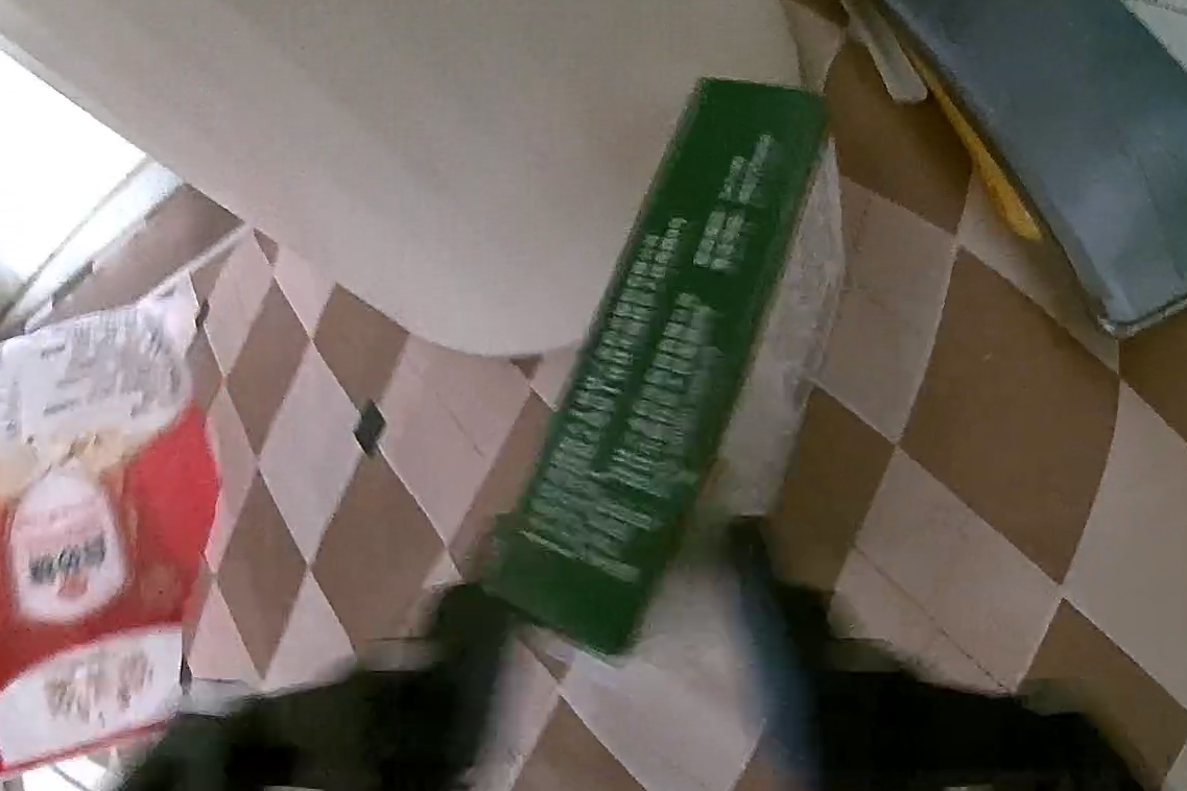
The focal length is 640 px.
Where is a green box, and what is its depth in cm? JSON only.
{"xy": [583, 552], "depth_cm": 8.3}
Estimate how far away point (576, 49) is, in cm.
10.6
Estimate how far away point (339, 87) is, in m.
0.084
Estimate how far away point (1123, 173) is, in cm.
10.7
